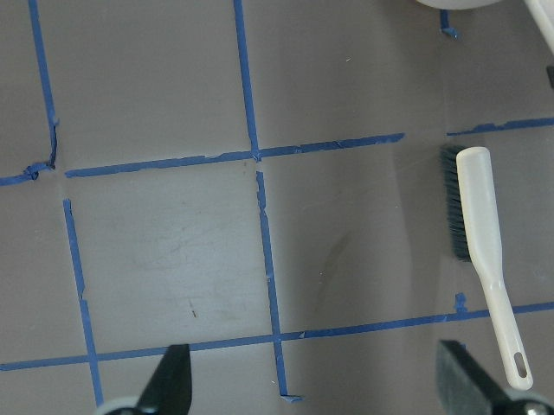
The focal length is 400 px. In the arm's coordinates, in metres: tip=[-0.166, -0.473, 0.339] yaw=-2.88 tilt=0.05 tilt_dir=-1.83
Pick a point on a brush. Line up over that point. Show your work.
Brush: pixel (466, 166)
Going straight down, the gripper lands at: (284, 235)
Gap right in the image ~ 0.201 m
Gap up in the image ~ 0.081 m
Image right, in the arm's axes = (cos(yaw), sin(yaw)) = (cos(-2.88), sin(-2.88)) = (-0.966, -0.259)
Image up, in the arm's axes = (-sin(yaw), cos(yaw)) = (0.259, -0.966)
Move = gap right * image right + gap up * image up = 0.201 * (-0.966, -0.259) + 0.081 * (0.259, -0.966) = (-0.173, -0.130) m
Target = tip + move = (-0.166, -0.473) + (-0.173, -0.130) = (-0.339, -0.603) m
Distance to move = sqrt((-0.173)**2 + (-0.130)**2) = 0.216 m
Lined up to begin with (within 0.02 m)? 0.216 >= 0.02, so no
